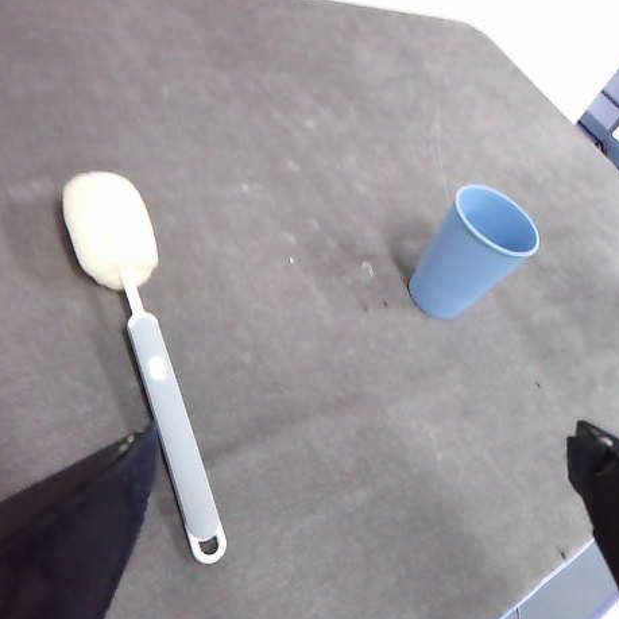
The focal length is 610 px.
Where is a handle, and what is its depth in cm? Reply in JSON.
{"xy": [201, 521], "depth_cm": 35.0}
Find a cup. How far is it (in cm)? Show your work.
Location: (498, 224)
Edges: (443, 317), (509, 198)
Span in pixels = √((509 − 443)² + (317 − 198)²) = 136 px
Physical span ≈ 12.0 cm
Distance = focal length × physical span / span in pixels = 610 × 12.0 / 136 = 53.8 cm
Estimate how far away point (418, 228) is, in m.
0.65
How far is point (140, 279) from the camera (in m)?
0.43
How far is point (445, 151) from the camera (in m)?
0.78
